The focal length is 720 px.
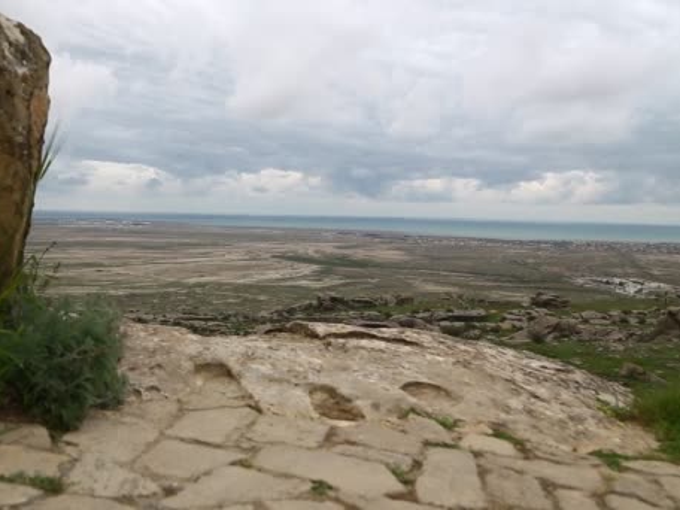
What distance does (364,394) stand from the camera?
4883 millimetres

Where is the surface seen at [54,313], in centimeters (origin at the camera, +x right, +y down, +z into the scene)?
(-172, 35, 425)

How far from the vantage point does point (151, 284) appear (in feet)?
104

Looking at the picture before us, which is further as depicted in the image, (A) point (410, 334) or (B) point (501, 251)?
(B) point (501, 251)

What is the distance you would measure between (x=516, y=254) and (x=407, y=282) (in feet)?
101

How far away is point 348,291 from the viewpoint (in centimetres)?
3211

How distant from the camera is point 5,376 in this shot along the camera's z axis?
12.9ft

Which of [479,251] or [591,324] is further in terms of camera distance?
[479,251]

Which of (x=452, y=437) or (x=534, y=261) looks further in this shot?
(x=534, y=261)

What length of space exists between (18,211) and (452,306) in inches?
790

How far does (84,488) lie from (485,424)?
2.66 m

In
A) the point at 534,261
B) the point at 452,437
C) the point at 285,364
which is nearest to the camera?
the point at 452,437

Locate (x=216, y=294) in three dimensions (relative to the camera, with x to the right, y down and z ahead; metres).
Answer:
(-4.93, 1.58, 28.59)

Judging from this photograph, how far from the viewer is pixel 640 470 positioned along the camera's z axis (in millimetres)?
4141

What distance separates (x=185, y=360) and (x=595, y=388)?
11.2 ft

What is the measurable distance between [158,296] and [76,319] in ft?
79.0

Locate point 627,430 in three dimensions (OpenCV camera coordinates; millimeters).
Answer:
(2021, 1236, 5160)

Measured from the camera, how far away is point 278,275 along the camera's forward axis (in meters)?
37.6

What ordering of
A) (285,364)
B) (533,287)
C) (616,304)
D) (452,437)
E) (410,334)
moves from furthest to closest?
(533,287)
(616,304)
(410,334)
(285,364)
(452,437)

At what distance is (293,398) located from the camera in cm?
475

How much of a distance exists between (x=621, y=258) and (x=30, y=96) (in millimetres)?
65792

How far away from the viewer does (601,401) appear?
5780 mm

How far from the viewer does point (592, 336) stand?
1614 cm
